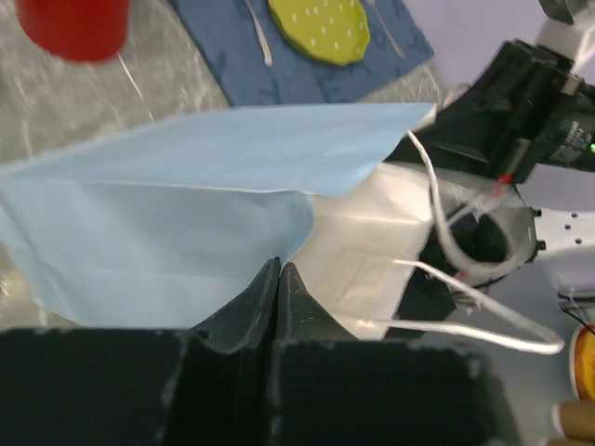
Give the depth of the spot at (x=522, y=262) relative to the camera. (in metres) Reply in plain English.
From the lens, the spot at (x=522, y=262) is about 0.499m away.
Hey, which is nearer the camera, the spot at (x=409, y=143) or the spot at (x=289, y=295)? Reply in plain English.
Looking at the spot at (x=409, y=143) and the spot at (x=289, y=295), the camera sits closer to the spot at (x=289, y=295).
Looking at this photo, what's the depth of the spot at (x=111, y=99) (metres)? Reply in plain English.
From the look of it, the spot at (x=111, y=99) is 0.408m from the camera.
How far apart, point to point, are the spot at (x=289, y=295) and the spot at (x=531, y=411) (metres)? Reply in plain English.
The distance separating the spot at (x=289, y=295) and the spot at (x=531, y=411) is roughly 0.751m.
